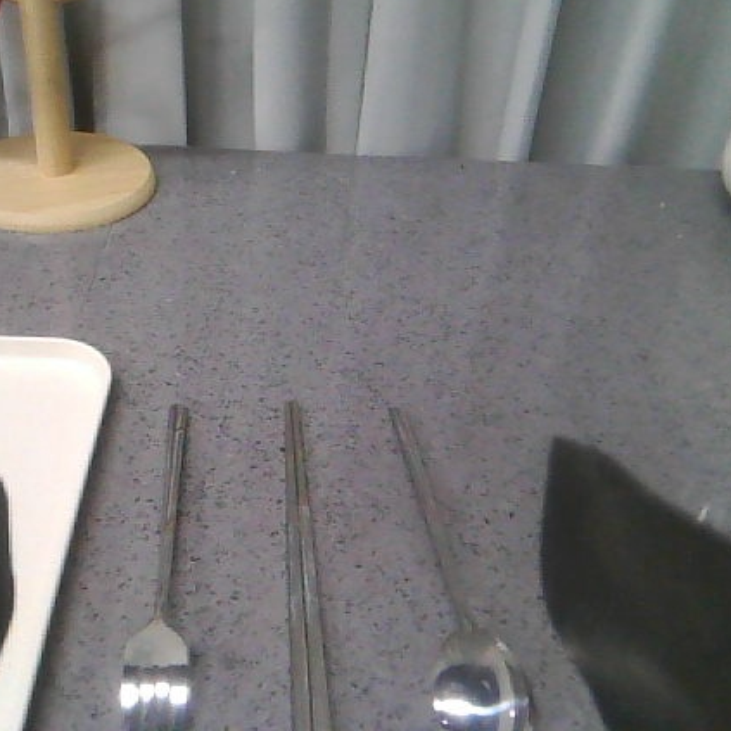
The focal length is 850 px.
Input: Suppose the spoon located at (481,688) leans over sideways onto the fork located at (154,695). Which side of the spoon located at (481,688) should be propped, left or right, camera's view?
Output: Left
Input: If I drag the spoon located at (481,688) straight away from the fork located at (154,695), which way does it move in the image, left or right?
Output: Right
